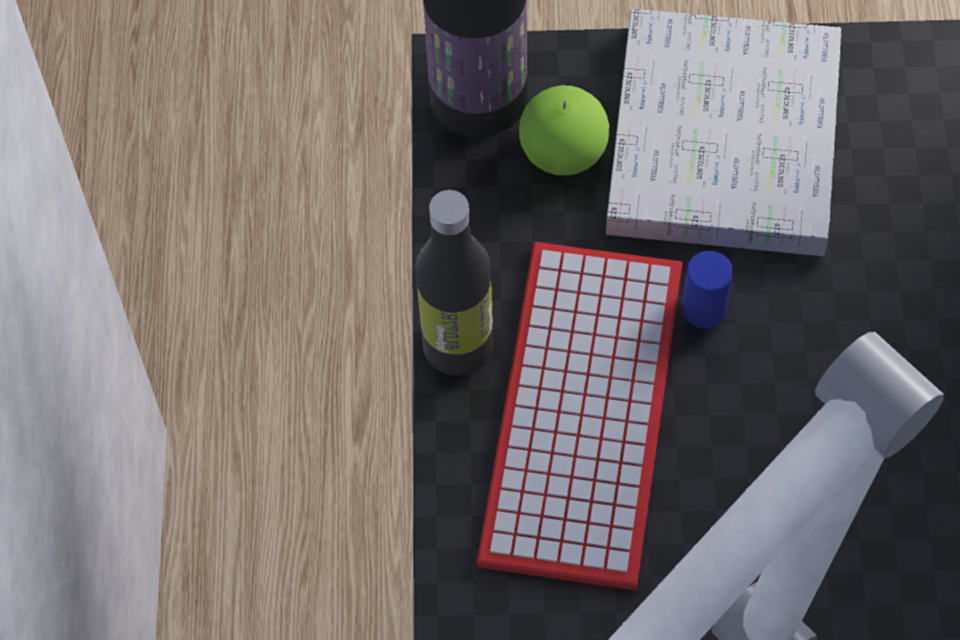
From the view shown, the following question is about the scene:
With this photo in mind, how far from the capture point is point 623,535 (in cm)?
178.5

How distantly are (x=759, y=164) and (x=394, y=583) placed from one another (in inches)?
38.90

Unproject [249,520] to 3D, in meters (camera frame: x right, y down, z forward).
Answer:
(-0.290, 0.252, 2.770)

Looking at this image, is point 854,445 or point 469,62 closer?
point 854,445

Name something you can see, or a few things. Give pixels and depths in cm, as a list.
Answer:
- cylinder [707, 289]: 182.8 cm
- box [726, 132]: 194.2 cm

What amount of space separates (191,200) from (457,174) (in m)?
1.088

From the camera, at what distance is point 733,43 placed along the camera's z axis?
1986 millimetres

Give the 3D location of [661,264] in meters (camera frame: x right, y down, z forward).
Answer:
(0.157, -0.048, 1.903)

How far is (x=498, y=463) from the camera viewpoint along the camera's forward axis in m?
1.820

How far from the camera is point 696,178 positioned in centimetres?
192.1

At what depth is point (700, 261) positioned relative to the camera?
184.0 centimetres

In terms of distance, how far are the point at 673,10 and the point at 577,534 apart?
147.6 centimetres

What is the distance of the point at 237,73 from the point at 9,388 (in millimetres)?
1217

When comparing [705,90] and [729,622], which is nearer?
[729,622]

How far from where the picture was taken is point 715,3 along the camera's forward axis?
10.236ft

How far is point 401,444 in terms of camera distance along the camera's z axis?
9.231 feet

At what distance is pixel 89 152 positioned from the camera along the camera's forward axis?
302.7cm

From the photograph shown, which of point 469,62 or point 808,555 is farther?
point 469,62
